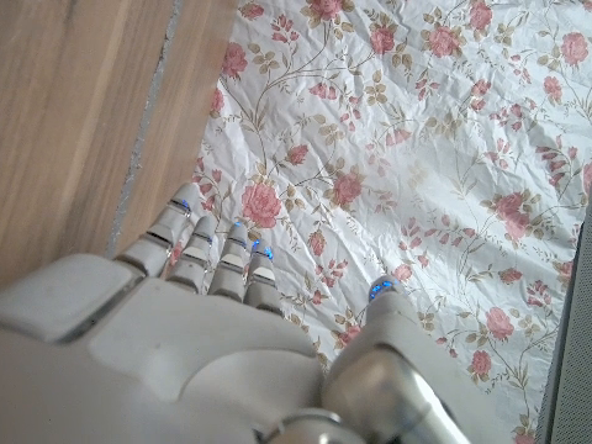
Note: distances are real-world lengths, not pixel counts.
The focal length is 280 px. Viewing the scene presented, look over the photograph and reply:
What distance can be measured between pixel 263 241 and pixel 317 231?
0.109m

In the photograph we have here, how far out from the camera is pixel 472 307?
0.610m

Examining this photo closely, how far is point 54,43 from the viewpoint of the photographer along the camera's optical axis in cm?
12.8

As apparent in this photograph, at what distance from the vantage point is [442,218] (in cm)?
59.9

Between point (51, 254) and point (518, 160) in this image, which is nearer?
point (51, 254)

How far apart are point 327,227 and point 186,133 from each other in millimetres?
304

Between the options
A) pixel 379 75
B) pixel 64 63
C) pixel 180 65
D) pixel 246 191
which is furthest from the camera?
pixel 379 75

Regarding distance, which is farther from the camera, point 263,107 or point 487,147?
point 487,147

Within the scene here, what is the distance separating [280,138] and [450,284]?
0.445 metres

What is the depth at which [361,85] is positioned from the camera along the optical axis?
576 mm

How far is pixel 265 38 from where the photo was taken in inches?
21.35

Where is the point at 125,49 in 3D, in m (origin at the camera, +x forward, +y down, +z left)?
(0.192, -0.116, 0.125)

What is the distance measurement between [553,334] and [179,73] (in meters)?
0.842

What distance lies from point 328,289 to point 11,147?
49.6 centimetres

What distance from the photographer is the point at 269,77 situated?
1.773 feet

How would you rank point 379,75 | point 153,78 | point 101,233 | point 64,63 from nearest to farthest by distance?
1. point 64,63
2. point 101,233
3. point 153,78
4. point 379,75

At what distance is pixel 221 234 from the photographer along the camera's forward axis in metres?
0.509

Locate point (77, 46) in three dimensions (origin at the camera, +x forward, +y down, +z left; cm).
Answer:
(14.4, -9.1, 12.3)

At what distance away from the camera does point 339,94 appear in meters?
0.567

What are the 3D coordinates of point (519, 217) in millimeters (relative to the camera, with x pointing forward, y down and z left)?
(644, -7, -465)

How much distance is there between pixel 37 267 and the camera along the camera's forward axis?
149 mm

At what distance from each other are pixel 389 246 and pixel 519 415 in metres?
0.430

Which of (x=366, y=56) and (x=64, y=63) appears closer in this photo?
(x=64, y=63)
